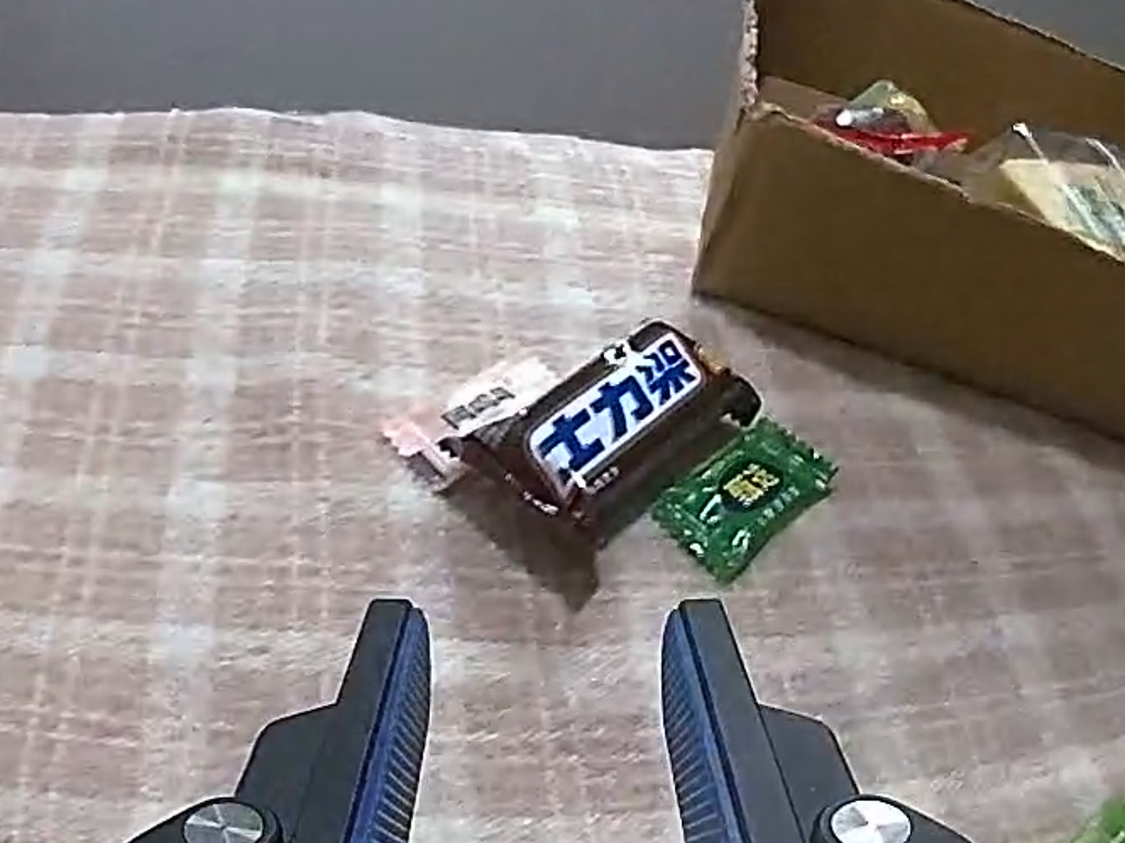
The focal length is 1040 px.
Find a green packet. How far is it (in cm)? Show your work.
Location: (767, 478)
Opposite edges: (710, 455), (780, 529)
Span in pixels = √((780 − 710)² + (529 − 455)²) = 102 px
True span ≈ 2.5 cm
Depth = focal length × true span / span in pixels = 1040 × 2.5 / 102 = 25.5 cm
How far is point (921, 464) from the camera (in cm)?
27.3
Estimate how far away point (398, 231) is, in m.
0.298
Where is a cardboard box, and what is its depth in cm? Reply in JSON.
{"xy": [841, 241], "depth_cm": 27.8}
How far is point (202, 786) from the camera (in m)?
0.169
